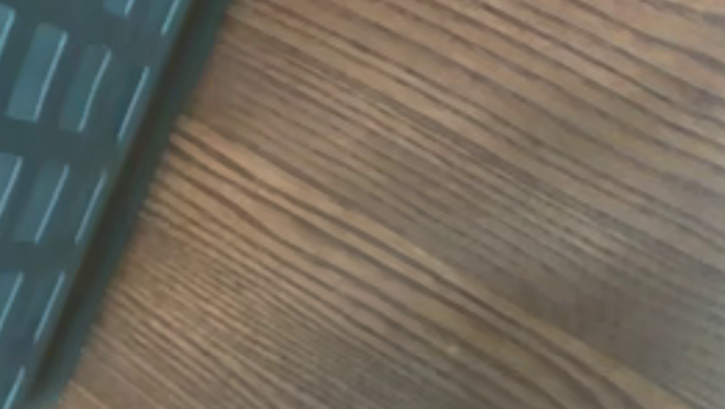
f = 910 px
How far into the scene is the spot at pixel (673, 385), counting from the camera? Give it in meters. 0.278 m
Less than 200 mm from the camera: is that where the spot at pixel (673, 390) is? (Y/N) N
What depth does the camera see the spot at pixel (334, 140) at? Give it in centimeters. 32.8 cm
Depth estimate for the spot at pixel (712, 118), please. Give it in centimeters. 28.4 cm
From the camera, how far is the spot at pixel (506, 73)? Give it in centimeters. 30.9 cm
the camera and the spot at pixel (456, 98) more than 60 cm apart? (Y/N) N
